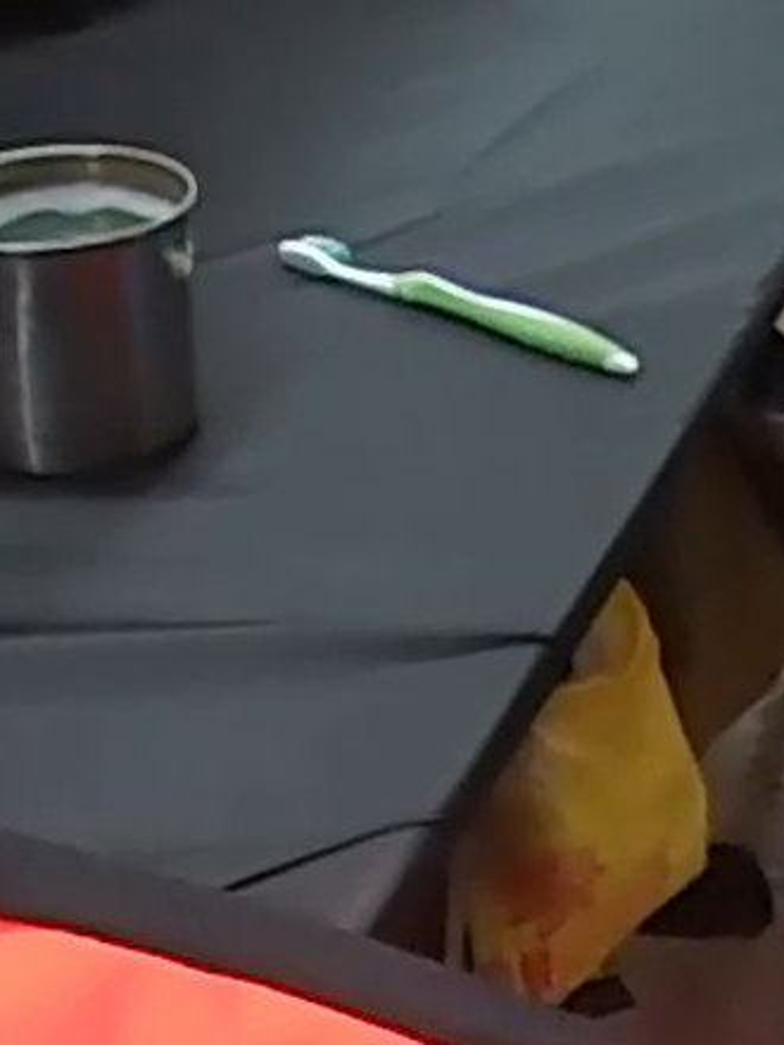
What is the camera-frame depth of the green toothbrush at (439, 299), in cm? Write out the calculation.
Edge pixels: (278, 243), (639, 363)
True span across the view ≈ 16.5 cm
Apparent span = √((639 - 278)² + (363 - 243)²) = 380 px
Focal length ≈ 1620 px
Depth = focal length · true span / apparent span = 1620 · 16.5 / 380 = 70.3 cm
